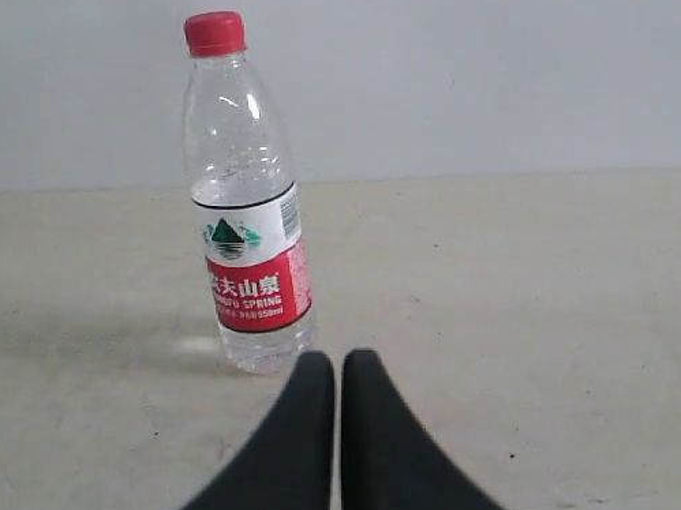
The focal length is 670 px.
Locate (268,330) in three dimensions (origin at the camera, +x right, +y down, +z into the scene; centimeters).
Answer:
(-4.6, 4.8, 42.8)

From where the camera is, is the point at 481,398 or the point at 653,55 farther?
the point at 653,55

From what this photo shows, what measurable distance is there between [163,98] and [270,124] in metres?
0.35

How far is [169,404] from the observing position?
0.44 metres

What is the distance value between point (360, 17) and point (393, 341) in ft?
1.04

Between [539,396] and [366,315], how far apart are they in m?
0.14

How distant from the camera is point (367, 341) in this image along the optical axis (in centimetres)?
46.9

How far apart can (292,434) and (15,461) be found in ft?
1.27

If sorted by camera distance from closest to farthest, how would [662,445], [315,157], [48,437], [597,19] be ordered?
[662,445] → [48,437] → [597,19] → [315,157]

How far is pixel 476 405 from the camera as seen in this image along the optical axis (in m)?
0.40

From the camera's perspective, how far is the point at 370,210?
0.64 metres

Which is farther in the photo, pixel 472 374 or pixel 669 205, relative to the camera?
pixel 669 205

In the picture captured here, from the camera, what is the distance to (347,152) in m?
0.69

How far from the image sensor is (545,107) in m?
0.63

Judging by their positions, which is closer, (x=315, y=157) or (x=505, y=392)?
(x=505, y=392)

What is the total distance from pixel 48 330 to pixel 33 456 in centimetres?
13.8

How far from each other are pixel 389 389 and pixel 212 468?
1.026 ft

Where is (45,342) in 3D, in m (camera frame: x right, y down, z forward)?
(-0.221, 0.066, 0.513)

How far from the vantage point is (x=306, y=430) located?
89 mm

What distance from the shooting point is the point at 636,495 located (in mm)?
340

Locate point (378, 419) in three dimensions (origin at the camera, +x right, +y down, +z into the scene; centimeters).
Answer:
(0.5, 2.2, 9.2)

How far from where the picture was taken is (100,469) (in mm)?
396

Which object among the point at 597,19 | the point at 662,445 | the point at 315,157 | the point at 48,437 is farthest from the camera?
the point at 315,157
